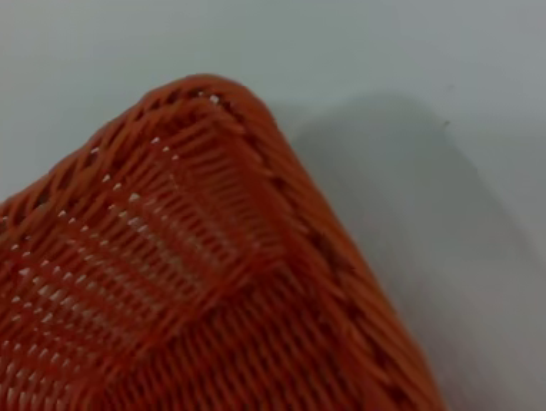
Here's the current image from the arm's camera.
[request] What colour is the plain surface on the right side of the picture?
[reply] Pale grey or white
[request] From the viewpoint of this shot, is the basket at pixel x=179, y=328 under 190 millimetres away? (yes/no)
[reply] no
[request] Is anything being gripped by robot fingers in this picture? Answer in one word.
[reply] No
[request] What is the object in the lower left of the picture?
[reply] It is a woven basket with a braided rim.
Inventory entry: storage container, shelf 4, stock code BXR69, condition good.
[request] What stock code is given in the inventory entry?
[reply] The stock code is BXR69.
